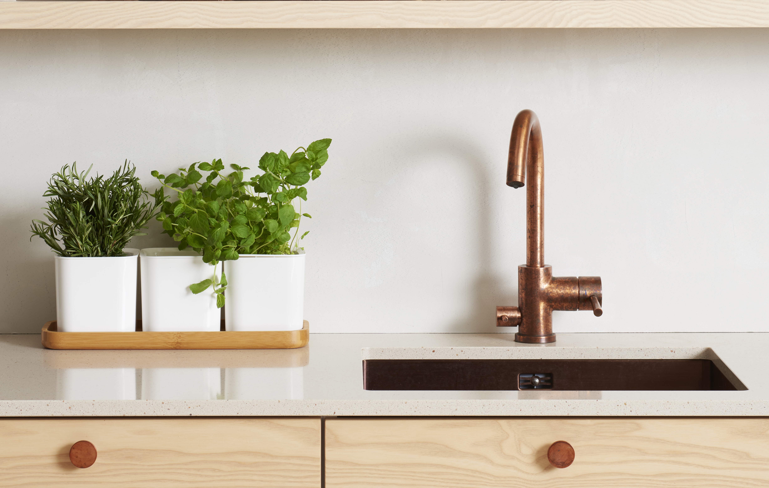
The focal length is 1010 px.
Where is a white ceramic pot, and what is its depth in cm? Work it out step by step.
Location: (96, 293)
Opposite edges: (56, 306), (135, 281)
Size in the image = √((135 - 56)² + (306 - 281)²) = 83 px
True size ≈ 12.1 cm
Distance from the camera = focal length · true size / size in the image = 1010 · 12.1 / 83 = 147.2 cm
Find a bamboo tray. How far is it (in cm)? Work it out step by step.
Location: (172, 338)
Opposite edges: (41, 338), (308, 338)
Size in the image = 308 - 41 = 267 px
True size ≈ 38.9 cm
Distance from the camera = focal length · true size / size in the image = 1010 · 38.9 / 267 = 147.1 cm
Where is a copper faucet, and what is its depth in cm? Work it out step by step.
Location: (536, 272)
Opposite edges: (522, 110), (552, 341)
Size in the image = √((552 - 522)² + (341 - 110)²) = 233 px
True size ≈ 35.3 cm
Distance from the camera = focal length · true size / size in the image = 1010 · 35.3 / 233 = 153.0 cm
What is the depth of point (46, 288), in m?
1.623
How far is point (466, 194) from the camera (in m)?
1.616
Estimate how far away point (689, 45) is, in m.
1.591
